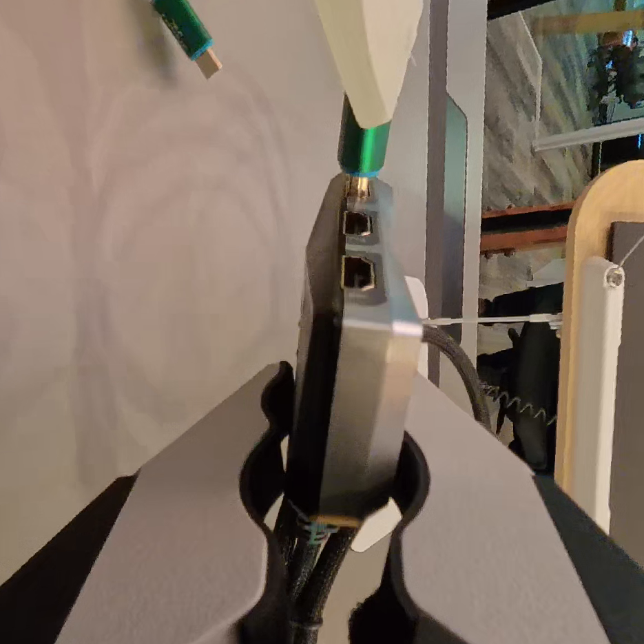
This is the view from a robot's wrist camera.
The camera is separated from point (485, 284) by 3.190 meters.
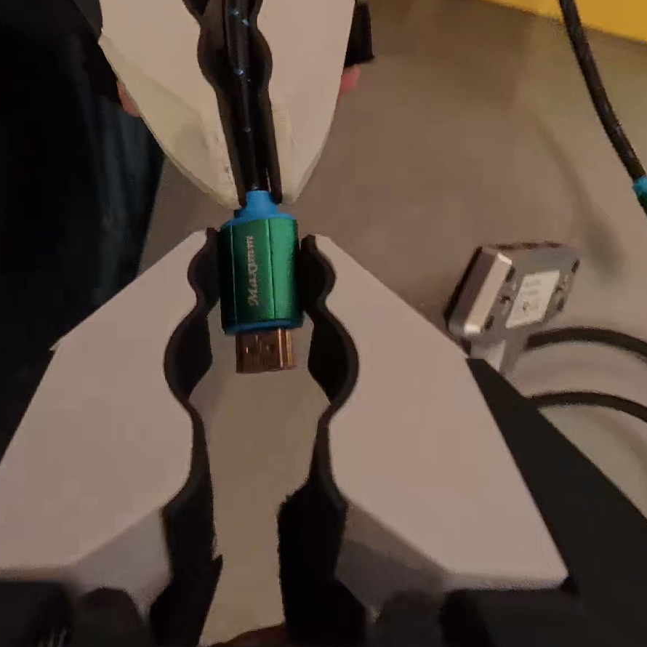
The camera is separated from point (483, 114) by 0.349 meters.
